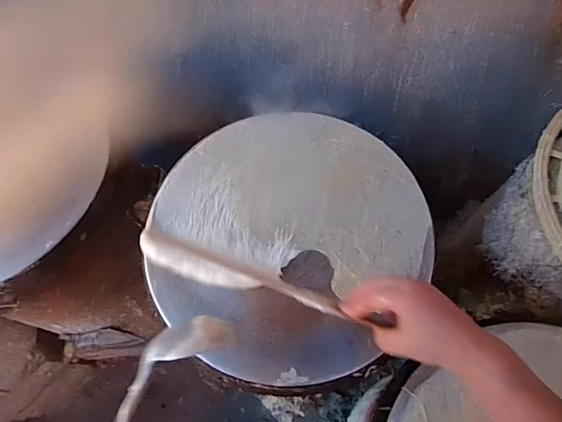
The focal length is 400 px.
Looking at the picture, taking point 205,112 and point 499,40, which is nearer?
point 499,40

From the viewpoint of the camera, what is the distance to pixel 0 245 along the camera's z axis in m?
0.545

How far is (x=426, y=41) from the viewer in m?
0.815

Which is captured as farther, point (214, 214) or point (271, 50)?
point (271, 50)

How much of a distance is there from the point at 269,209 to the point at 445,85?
0.590 metres

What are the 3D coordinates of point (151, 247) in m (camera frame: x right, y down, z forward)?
(-0.169, 0.047, 0.520)

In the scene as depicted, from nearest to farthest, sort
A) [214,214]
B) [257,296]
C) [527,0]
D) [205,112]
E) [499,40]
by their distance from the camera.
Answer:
[257,296]
[214,214]
[527,0]
[499,40]
[205,112]

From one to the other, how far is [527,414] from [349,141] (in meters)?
0.390

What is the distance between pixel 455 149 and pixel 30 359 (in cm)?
120.7

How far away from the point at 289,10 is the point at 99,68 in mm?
392

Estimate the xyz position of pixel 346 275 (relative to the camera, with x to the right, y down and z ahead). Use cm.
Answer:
(8.2, 8.1, 50.5)

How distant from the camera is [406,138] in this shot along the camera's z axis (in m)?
1.089

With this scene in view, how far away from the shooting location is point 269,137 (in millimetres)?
595

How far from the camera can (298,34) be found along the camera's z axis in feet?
2.657

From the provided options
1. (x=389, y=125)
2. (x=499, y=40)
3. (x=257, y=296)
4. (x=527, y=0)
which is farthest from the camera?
(x=389, y=125)

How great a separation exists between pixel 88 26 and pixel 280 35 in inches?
14.35

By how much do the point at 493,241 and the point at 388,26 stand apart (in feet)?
1.501

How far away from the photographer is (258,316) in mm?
492

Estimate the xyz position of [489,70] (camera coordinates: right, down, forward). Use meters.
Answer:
(0.433, -0.291, 0.838)

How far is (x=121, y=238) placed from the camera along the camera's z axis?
25.81 inches

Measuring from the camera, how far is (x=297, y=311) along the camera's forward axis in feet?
1.602

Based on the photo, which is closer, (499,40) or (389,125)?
(499,40)

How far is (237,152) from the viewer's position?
1.939 ft
